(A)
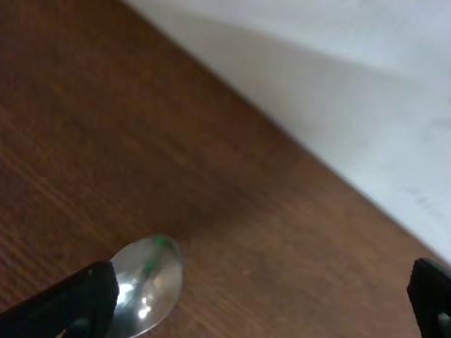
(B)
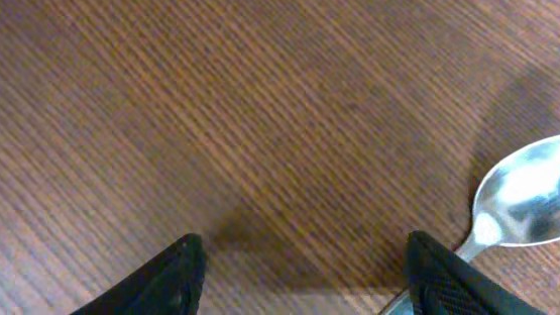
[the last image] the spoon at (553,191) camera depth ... 97 mm
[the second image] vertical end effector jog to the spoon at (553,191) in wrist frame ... 14 mm up
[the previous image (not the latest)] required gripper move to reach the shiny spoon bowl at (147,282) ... 40 mm to the left / 12 mm down / 8 mm forward
